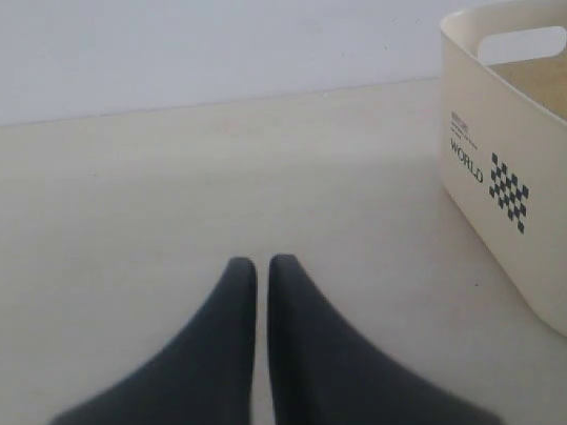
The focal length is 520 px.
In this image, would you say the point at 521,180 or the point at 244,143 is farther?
the point at 244,143

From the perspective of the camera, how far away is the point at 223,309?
9.1 cm

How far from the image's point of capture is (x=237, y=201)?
19.35 inches

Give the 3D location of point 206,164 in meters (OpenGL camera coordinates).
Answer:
(-0.083, 0.052, -0.557)

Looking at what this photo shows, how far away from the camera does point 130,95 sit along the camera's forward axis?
67.8cm

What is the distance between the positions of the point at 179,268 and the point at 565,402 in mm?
276

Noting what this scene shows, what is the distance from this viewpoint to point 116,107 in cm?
68.8

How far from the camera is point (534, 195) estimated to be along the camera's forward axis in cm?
30.9

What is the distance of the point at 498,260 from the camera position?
0.389 metres

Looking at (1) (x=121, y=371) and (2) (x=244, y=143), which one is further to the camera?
(2) (x=244, y=143)

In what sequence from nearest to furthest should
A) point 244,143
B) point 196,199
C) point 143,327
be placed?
point 143,327 < point 196,199 < point 244,143

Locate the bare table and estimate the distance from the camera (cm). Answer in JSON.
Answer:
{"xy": [86, 213], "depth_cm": 50.4}

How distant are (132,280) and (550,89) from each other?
39.7 centimetres

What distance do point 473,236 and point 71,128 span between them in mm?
513

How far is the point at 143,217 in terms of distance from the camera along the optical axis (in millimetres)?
486

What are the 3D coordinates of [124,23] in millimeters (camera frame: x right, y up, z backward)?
(-195, 231, -617)

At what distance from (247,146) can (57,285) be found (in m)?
0.253

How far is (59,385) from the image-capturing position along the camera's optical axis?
34.5cm
